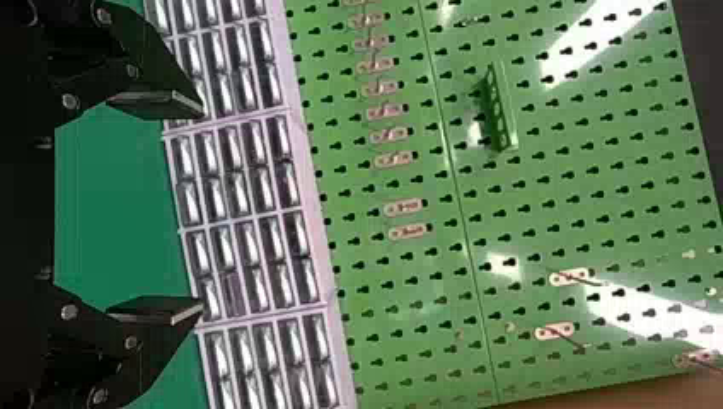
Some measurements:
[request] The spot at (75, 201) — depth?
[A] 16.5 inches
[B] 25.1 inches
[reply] A
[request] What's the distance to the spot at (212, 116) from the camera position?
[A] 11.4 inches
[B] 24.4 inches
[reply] B
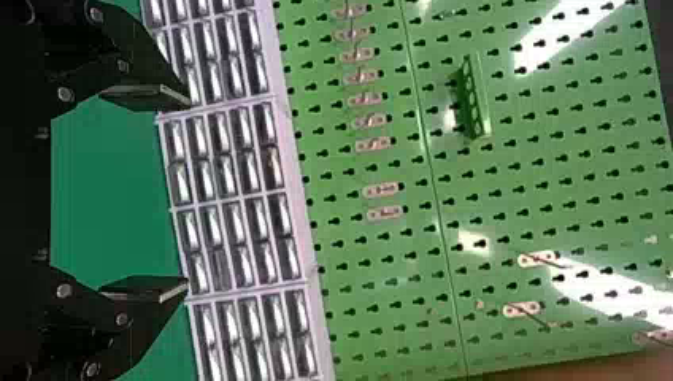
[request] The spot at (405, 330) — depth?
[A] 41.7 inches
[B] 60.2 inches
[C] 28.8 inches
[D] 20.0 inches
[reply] C
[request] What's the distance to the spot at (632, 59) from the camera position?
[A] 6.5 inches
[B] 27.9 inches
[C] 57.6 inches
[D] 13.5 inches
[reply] B
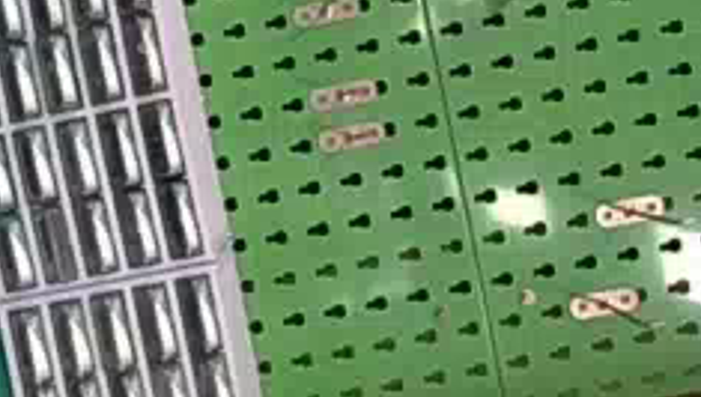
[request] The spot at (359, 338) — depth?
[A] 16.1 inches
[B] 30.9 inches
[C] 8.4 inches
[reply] B
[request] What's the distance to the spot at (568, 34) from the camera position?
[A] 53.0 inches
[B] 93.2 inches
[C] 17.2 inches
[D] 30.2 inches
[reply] D
